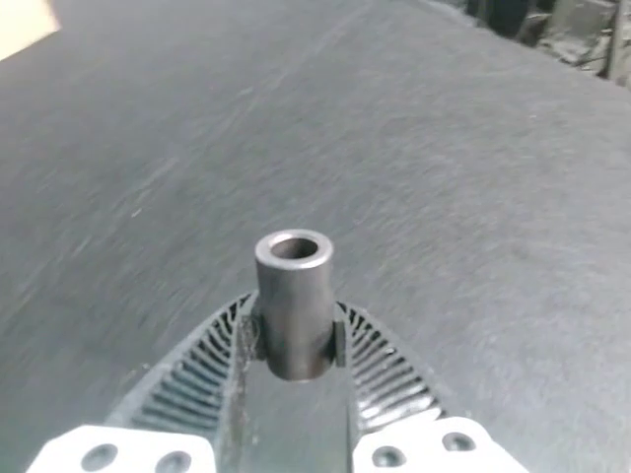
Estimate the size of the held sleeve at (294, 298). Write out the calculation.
True size ≈ 4.1 cm
Edge pixels: (293, 229), (296, 379)
Apparent size = √((296 − 293)² + (379 − 229)²) = 150 px
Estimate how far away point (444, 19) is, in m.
0.406
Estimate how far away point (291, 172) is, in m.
0.298
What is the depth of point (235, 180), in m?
0.292
